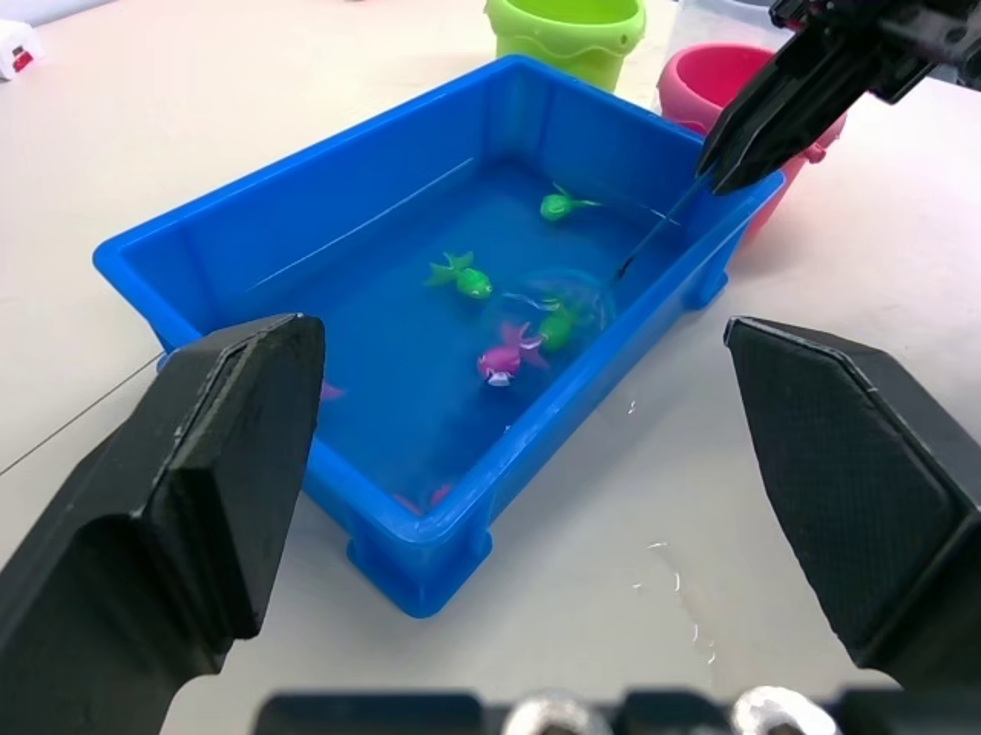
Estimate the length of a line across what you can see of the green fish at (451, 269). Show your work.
True size: about 3.4 cm
Edge pixels: (429, 264), (487, 279)
Apparent size = sqrt((487 - 429)^2 + (279 - 264)^2) = 60 px
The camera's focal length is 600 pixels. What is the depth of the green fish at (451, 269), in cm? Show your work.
Depth = focal length * true size / apparent size = 600 * 3.4 / 60 = 34.0 cm
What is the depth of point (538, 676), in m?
0.21
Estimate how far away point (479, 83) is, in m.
0.36
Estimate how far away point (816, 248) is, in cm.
40.2
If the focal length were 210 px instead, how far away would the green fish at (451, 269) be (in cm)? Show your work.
Depth = focal length * true size / apparent size = 210 * 3.4 / 60 = 11.9 cm
